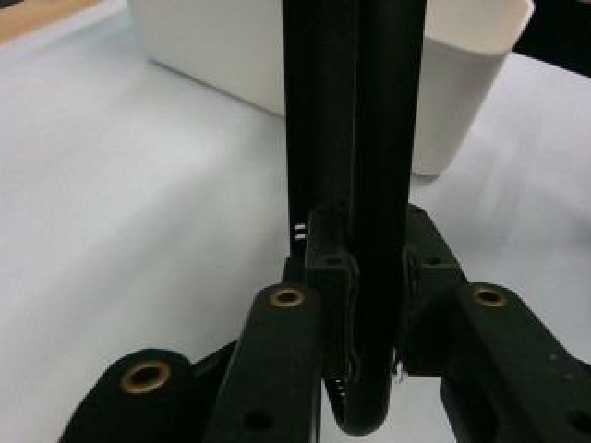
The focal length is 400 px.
**Question:** Work out how far the spot at pixel (x=373, y=211) is from the spot at pixel (x=281, y=141).
[1] 43.6 cm
[2] 21.8 cm
**Answer:** [2]

**Question:** camera to the spot at pixel (x=113, y=298) distance pls
[1] 14.1 cm
[2] 20.7 cm
**Answer:** [2]

**Question:** So how far away from us is the spot at pixel (x=381, y=235) in this picture?
[1] 2.8 cm
[2] 4.7 cm
[3] 13.0 cm
[4] 7.8 cm
**Answer:** [4]

**Question:** Camera-to-spot at pixel (x=281, y=141) range?
[1] 48.1 cm
[2] 80.8 cm
[3] 28.6 cm
**Answer:** [3]

**Question:** Is the gap between the camera and the spot at pixel (x=390, y=170) smaller than 10 cm?
[1] Yes
[2] No
**Answer:** [1]

